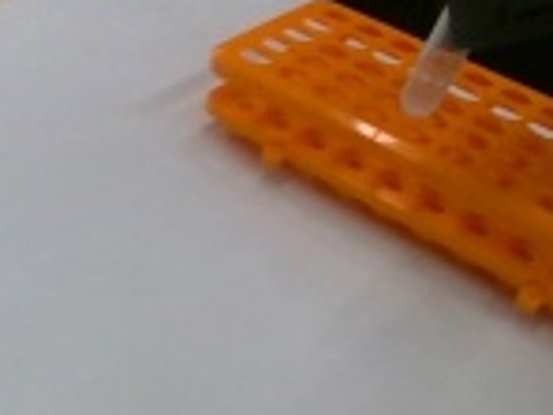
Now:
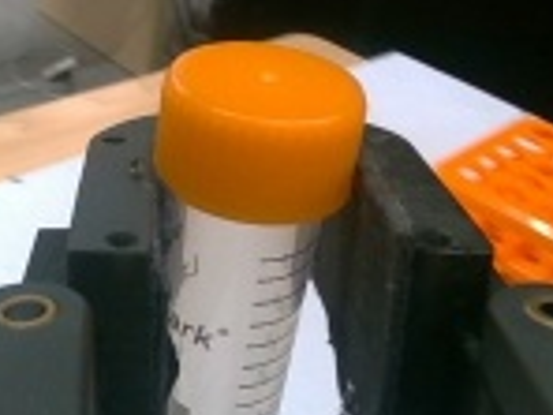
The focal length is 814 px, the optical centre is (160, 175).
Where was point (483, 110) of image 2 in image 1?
out of view
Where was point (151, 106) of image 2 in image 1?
out of view
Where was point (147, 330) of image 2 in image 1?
on the gripper
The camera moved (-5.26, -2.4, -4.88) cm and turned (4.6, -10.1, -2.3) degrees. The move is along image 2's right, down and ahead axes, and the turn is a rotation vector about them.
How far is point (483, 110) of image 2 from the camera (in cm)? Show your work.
Match in image 1: out of view, so can't triangulate
Depth ≈ 64.0 cm
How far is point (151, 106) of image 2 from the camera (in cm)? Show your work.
Match in image 1: out of view, so can't triangulate
Depth ≈ 63.5 cm
